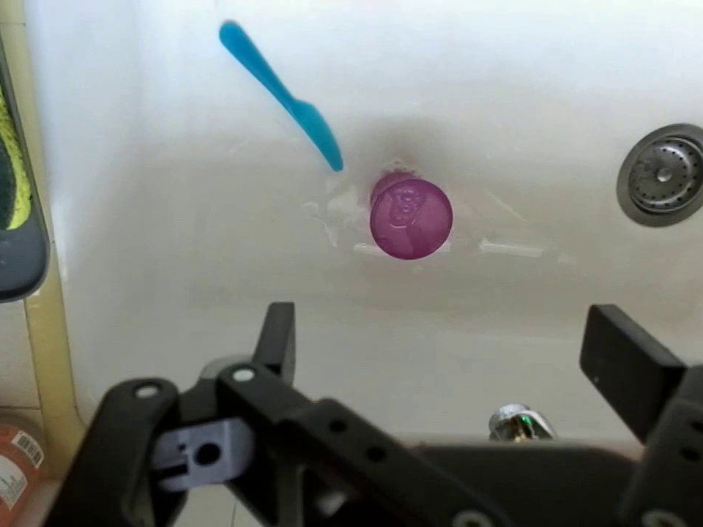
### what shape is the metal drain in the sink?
round

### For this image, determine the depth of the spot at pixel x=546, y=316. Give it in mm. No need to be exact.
About 629mm.

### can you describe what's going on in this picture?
it's a view looking down into a white sink from a gripper, with its black jaws at the bottom of the frame. a blue plastic knife and a purple cup are in the sink, with a metal drain off to the right. on the left edge you can see part of a sponge in a dark tray and a reddish-orange bottle.

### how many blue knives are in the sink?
there's just one blue knife.

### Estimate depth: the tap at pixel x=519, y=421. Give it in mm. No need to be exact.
About 242mm.

